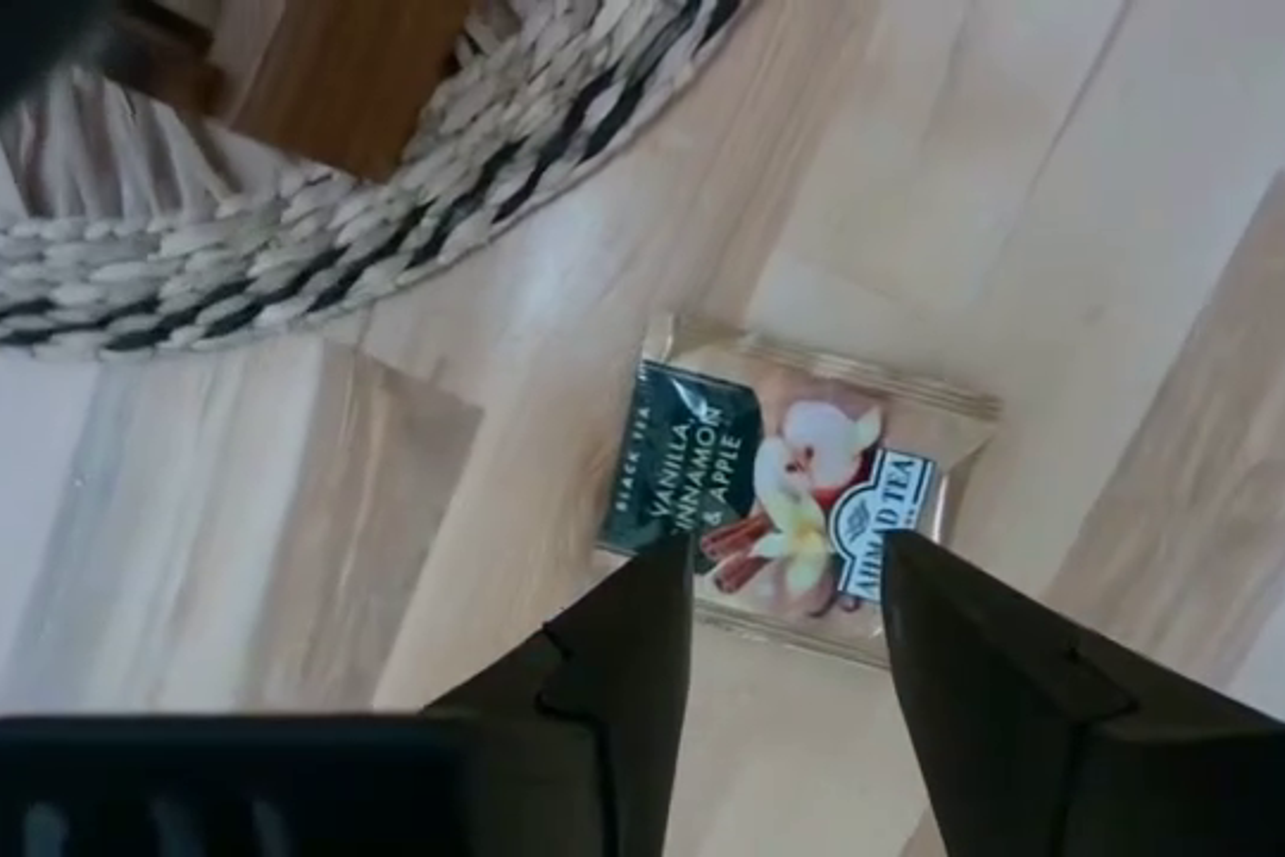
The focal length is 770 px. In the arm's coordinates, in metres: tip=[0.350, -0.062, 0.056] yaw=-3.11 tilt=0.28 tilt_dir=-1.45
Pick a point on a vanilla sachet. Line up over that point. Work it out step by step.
Vanilla sachet: at (786, 496)
Spot straight below the gripper: (774, 503)
Error right in the picture ≈ 0.002 m
Error up in the picture ≈ 0.002 m
Picture right, in the arm's axes = (cos(yaw), sin(yaw)) = (cos(-3.11), sin(-3.11)) = (-1.000, -0.032)
Picture up, in the arm's axes = (-sin(yaw), cos(yaw)) = (0.032, -1.000)
Move = error right · picture right + error up · picture up = 0.002 · (-1.000, -0.032) + 0.002 · (0.032, -1.000) = (-0.002, -0.002) m
Goal = tip + move = (0.350, -0.062) + (-0.002, -0.002) = (0.348, -0.064) m
Distance to move = √((-0.002)² + (-0.002)²) = 0.003 m
Lined up before moving (within 0.02 m)? 0.003 < 0.02, so yes
